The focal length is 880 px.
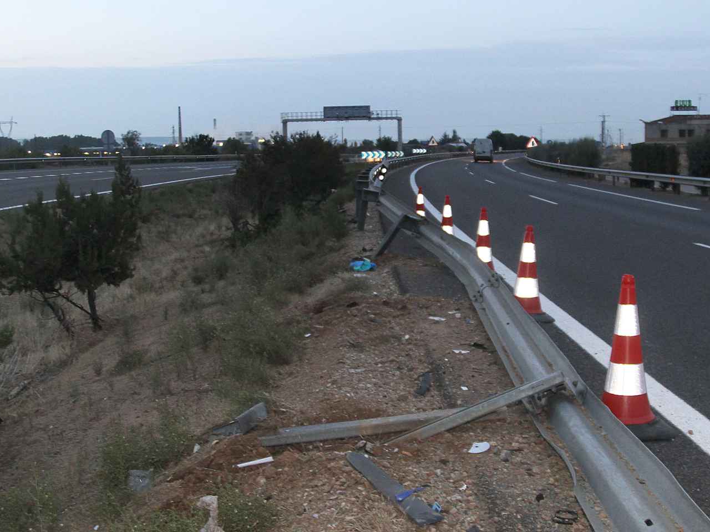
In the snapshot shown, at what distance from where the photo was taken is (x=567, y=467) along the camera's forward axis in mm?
4691

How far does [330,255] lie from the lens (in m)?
14.4

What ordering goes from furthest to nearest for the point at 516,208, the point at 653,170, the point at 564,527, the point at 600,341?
the point at 653,170, the point at 516,208, the point at 600,341, the point at 564,527

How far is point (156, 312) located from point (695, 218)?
11.8 m

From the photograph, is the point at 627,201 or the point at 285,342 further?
the point at 627,201

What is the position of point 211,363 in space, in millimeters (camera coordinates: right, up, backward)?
(-1403, -954, -8630)

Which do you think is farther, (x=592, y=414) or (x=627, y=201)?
(x=627, y=201)

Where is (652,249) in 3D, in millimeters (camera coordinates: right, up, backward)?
(4758, 271, -13848)

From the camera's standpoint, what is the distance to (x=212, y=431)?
5.98 m

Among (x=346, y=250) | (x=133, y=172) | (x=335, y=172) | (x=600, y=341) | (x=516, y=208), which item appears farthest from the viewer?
(x=133, y=172)

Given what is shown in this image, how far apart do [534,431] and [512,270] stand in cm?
645

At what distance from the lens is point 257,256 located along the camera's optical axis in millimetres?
15857

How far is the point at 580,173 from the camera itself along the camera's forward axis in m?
43.8

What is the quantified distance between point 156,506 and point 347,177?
90.4 feet

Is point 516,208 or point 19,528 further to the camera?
point 516,208

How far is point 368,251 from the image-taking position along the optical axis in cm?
1372

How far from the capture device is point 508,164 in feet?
212

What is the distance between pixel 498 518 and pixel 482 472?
1.84 feet

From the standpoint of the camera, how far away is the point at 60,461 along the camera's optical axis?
741cm

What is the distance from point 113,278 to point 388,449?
1180 centimetres

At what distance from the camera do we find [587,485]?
4385mm

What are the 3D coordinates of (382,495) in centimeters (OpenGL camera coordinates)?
(14, -116, -440)

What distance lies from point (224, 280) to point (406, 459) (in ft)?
45.2
